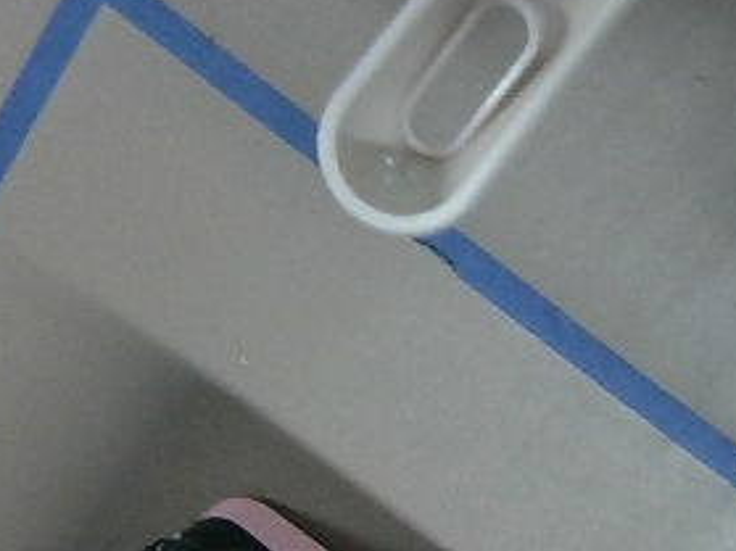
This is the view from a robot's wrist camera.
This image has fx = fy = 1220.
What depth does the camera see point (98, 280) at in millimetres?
348 millimeters
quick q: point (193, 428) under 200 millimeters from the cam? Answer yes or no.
no
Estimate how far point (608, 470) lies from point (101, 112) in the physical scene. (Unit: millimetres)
165 millimeters
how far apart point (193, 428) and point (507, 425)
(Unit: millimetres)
89 millimeters
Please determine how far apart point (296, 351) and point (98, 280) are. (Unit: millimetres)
59 millimeters
